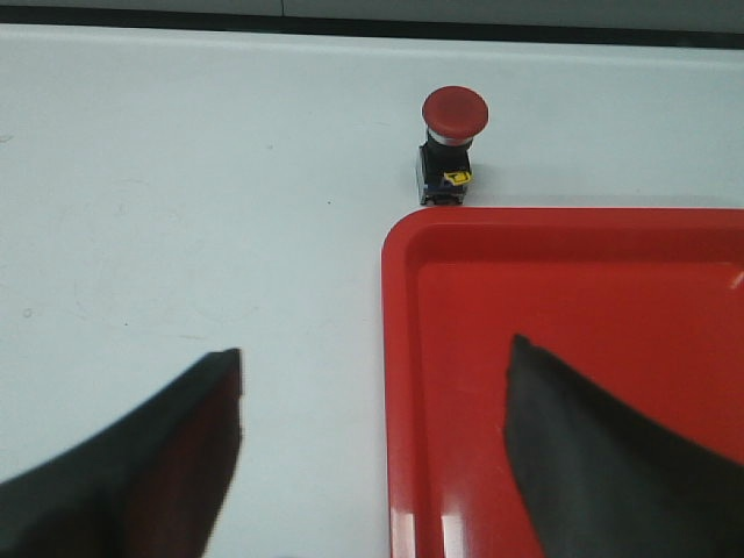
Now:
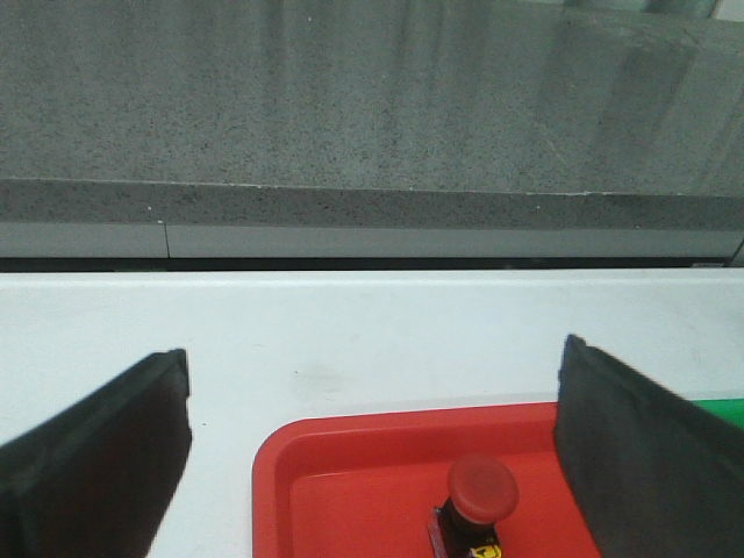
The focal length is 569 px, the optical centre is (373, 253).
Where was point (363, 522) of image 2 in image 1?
[491, 314]
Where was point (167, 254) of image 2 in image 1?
[281, 11]
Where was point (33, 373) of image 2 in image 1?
[156, 138]
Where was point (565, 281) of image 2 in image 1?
out of view
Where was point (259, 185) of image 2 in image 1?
out of view
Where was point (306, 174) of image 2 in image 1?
out of view
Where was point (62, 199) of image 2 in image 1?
out of view
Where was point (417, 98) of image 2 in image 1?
out of view
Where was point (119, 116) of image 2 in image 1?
out of view
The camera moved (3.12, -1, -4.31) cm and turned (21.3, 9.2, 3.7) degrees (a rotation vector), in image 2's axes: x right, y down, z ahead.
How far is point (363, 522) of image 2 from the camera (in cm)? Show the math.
Match in image 1: (491, 314)
Lens distortion: small
With the camera's turn undone = (491, 314) rotated by (-21.3, -9.2, -3.7) degrees = (416, 538)
Shift in x = 416 - 363 = 53 px
Pixels from centre = 416 - 373 = 43 px
Depth = (focal length · move right - pixels from centre · move ahead) / shift = (569 · 3.12 - 43 · (-4.31)) / 53 = (1775.28 - (-185.33)) / 53 = 1960.61 / 53 = 37.0 cm
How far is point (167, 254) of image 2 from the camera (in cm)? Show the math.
Match in image 1: (281, 11)
Lens distortion: small
With the camera's turn undone = (281, 11) rotated by (-21.3, -9.2, -3.7) degrees = (186, 240)
Shift in x = 186 - 167 = 19 px
Pixels from centre = 186 - 373 = -187 px
Depth = (focal length · move right - pixels from centre · move ahead) / shift = (569 · 3.12 - (-187) · (-4.31)) / 19 = (1775.28 - 805.97) / 19 = 969.31 / 19 = 51.0 cm
